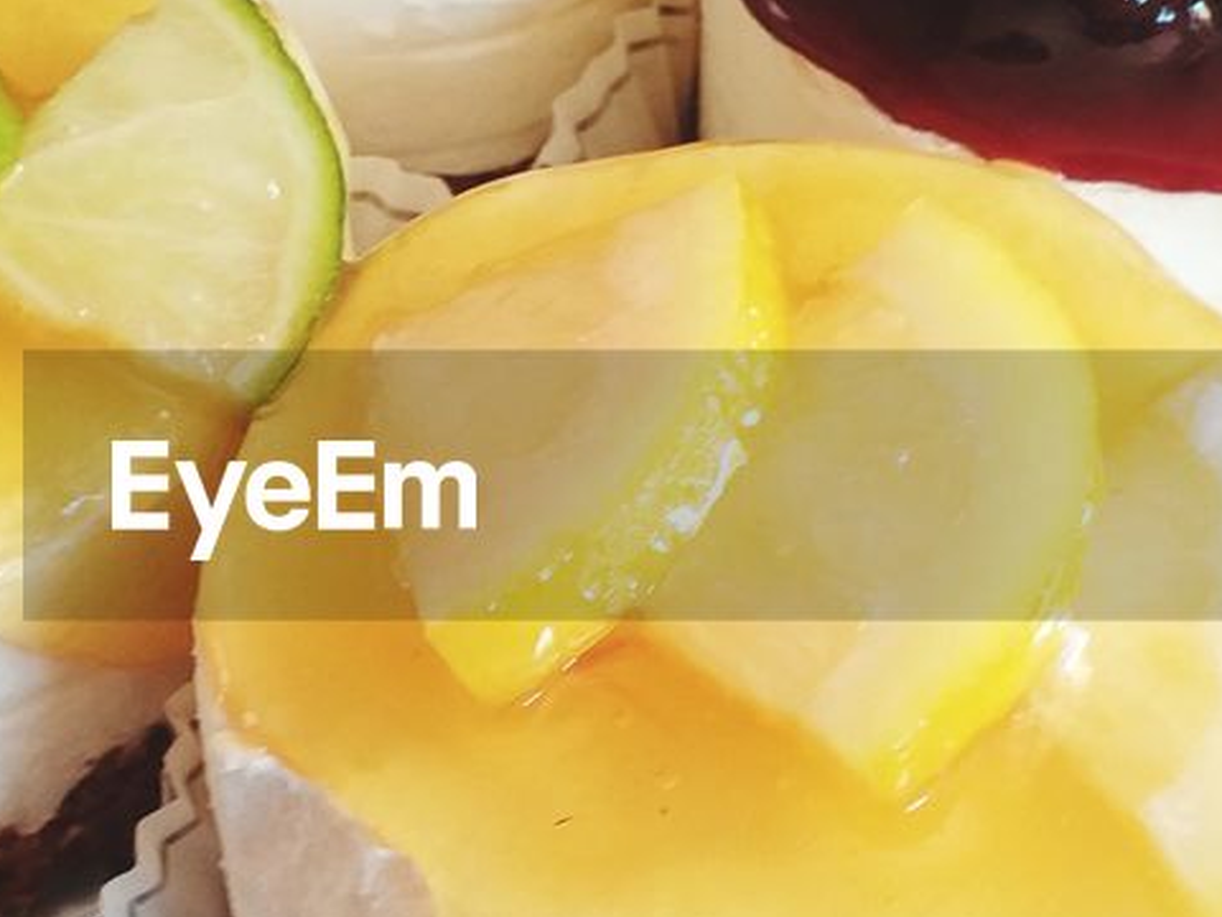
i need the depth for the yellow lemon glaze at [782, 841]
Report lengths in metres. Approximately 0.224 m.
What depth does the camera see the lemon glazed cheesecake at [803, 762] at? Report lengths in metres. Approximately 0.226 m.
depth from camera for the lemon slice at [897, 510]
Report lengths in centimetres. Approximately 22.6 cm.
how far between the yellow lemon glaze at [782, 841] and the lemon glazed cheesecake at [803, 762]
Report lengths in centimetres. Approximately 0.5 cm.
